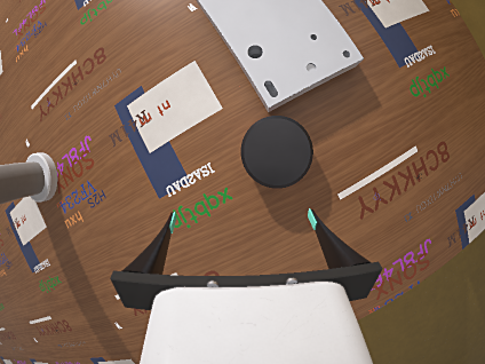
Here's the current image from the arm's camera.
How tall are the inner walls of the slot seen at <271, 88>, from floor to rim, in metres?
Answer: 0.016 meters
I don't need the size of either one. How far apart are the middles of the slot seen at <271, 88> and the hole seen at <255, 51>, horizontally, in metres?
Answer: 0.052 meters
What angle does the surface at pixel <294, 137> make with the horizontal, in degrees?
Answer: 0 deg
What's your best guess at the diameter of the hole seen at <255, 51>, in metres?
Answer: 0.019 meters
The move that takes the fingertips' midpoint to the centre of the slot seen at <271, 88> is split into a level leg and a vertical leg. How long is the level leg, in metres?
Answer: 0.120 meters
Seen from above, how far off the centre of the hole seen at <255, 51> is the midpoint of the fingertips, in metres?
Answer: 0.166 meters
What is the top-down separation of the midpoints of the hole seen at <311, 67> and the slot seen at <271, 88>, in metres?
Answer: 0.057 meters
